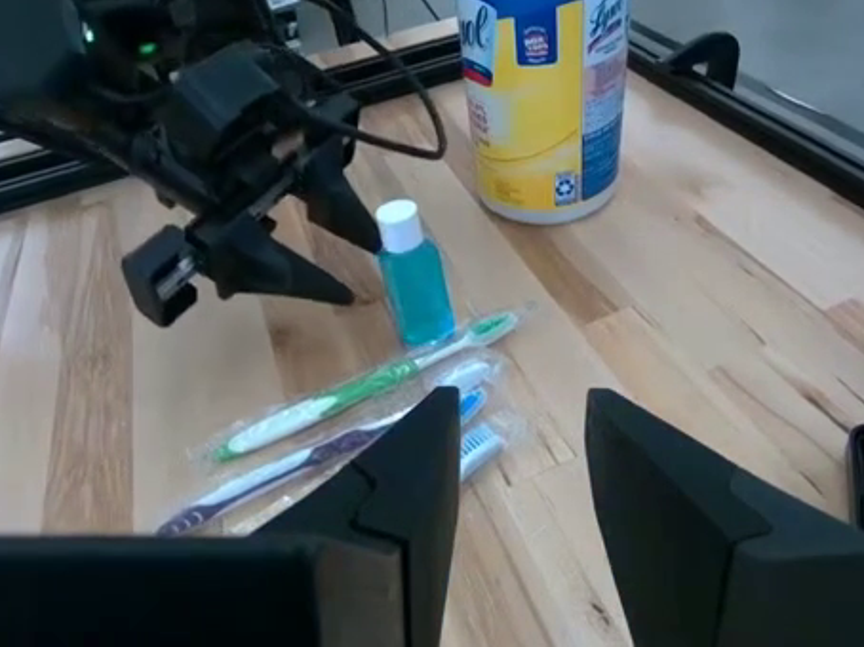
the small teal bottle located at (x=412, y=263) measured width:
0.033 m
